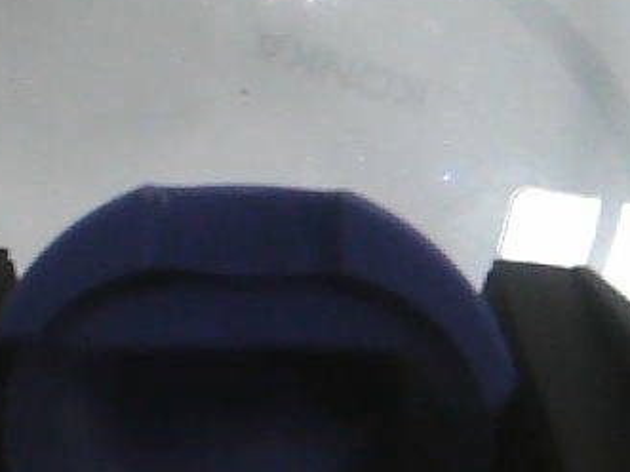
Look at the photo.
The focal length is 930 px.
### Of the spot at pixel (577,410) and the spot at pixel (246,12), which lies nearer to the camera?
the spot at pixel (577,410)

### Identify the one closer to the camera: the spot at pixel (12,217) or the spot at pixel (585,276).
the spot at pixel (585,276)

### Please report the distance between the lens and the spot at pixel (23,172). A rough figure will do. Don't use digits.
eighteen centimetres

### For the log: distance between the spot at pixel (12,217) and the spot at pixel (577,410)? A rough figure will do. Don't use digits.
twelve centimetres

### Using depth, how far is the spot at pixel (438,389) from the spot at pixel (246,12)? A rough figure will do. Don't use digits.
ten centimetres

### How far from the camera would you say the spot at pixel (290,406) is? A rough figure will do. Don't use digits.
nine centimetres

